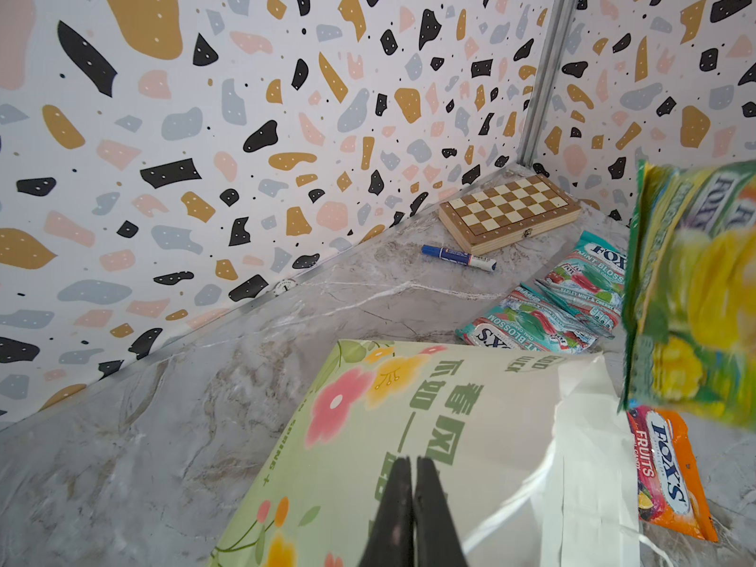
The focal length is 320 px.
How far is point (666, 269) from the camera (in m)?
0.163
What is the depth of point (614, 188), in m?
0.663
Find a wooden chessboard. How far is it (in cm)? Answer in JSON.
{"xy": [488, 219], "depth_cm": 57.4}
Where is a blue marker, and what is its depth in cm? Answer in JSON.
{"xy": [457, 256], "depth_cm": 54.2}
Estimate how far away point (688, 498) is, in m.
0.329
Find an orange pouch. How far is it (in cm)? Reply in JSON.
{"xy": [671, 491], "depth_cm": 33.2}
